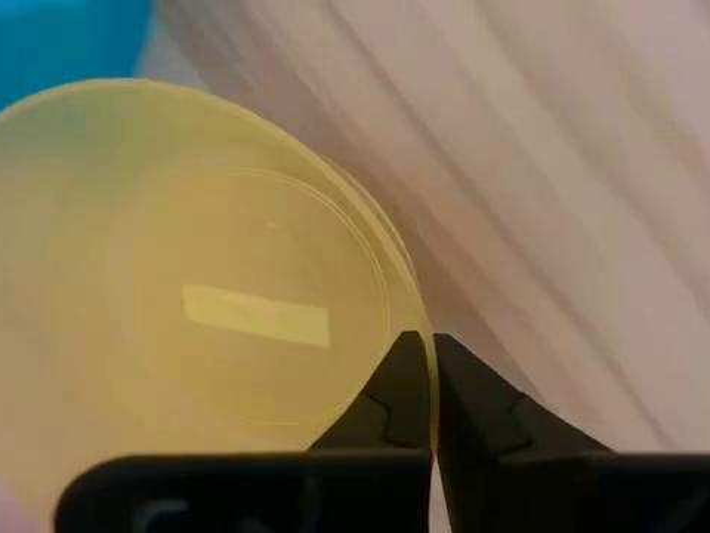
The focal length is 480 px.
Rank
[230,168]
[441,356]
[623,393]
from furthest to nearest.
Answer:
1. [623,393]
2. [230,168]
3. [441,356]

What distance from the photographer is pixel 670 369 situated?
166 mm

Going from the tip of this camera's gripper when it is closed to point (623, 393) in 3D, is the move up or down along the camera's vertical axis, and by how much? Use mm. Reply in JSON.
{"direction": "down", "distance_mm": 28}

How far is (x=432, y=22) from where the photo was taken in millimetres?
164

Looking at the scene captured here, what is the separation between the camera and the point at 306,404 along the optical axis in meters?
0.15

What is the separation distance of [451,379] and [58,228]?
124 mm

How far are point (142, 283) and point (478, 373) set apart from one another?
0.374ft

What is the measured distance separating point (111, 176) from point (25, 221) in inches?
1.04

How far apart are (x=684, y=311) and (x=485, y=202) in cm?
8.2

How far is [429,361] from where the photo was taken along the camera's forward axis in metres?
0.09

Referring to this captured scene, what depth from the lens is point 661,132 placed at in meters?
0.16

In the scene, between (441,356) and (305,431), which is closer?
(441,356)

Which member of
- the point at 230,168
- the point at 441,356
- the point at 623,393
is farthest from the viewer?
the point at 623,393

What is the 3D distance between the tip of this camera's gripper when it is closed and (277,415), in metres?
0.07

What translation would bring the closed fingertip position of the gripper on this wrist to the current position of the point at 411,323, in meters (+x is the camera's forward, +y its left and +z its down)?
(0.039, 0.001, -0.002)

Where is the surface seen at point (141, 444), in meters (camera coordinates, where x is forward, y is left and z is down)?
(0.153, 0.066, 0.055)

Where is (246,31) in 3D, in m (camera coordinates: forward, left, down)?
(0.174, 0.038, -0.084)

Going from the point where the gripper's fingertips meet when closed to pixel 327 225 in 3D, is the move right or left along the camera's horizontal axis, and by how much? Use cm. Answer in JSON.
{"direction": "left", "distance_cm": 2.7}

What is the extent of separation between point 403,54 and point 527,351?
0.381 feet

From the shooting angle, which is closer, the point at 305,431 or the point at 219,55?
the point at 305,431

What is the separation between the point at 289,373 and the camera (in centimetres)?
15.3

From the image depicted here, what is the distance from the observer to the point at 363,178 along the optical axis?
0.571 ft

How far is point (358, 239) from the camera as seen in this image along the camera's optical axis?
147 millimetres

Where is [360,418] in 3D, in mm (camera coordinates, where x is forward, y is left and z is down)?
(67, -1, 21)

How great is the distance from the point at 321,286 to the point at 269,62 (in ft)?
0.28

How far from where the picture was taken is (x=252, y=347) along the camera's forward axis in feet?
0.51
